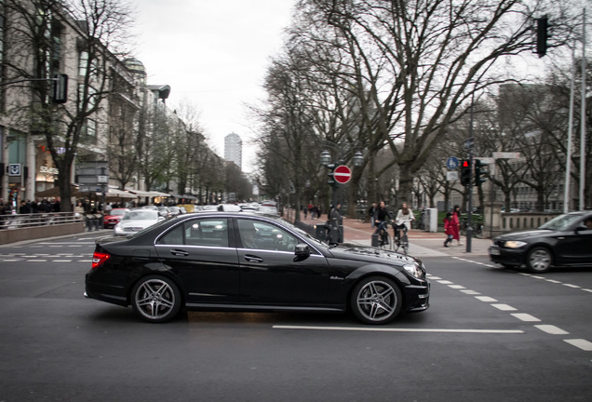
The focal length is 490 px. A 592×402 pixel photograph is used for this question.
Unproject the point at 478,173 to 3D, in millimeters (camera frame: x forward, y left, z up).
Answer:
(17641, -6569, 986)

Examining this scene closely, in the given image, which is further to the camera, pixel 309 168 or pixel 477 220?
pixel 309 168

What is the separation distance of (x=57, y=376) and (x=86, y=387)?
0.47m

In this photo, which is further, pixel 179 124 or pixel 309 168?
pixel 179 124

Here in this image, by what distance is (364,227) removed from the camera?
114 ft

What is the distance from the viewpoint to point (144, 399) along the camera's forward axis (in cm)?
406

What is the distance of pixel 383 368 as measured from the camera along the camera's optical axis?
16.1 feet

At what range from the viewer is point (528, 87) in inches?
1021

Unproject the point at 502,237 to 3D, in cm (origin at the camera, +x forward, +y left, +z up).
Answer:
(1308, -549, -98)

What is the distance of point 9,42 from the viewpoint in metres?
29.0

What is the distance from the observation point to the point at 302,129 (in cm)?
3841

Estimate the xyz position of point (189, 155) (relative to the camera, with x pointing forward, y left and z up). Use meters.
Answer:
(76.75, 16.65, 7.05)

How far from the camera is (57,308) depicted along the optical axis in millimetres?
7617

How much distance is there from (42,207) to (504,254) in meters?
27.1

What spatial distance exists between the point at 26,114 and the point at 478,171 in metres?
23.0

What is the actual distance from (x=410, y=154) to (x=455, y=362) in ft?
75.6

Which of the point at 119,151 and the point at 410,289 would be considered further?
the point at 119,151

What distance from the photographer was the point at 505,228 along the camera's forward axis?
24.8 m

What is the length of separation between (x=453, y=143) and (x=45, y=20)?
39549mm

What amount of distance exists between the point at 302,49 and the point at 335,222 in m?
16.1

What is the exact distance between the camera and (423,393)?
4254 mm

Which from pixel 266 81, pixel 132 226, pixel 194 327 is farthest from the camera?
pixel 266 81

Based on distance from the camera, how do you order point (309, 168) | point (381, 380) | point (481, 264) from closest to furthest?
point (381, 380)
point (481, 264)
point (309, 168)
